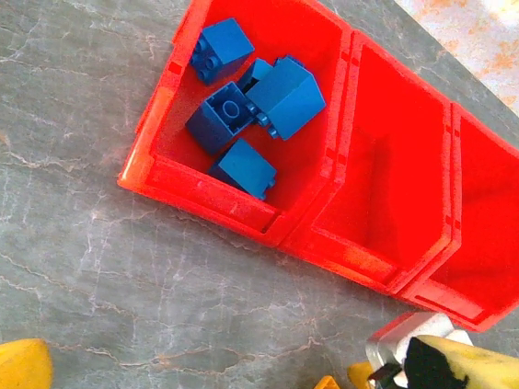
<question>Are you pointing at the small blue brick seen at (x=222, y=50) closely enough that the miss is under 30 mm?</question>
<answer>no</answer>
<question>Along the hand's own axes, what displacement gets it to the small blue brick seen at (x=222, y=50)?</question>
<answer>left 4 mm, then up 70 mm, then forward 238 mm</answer>
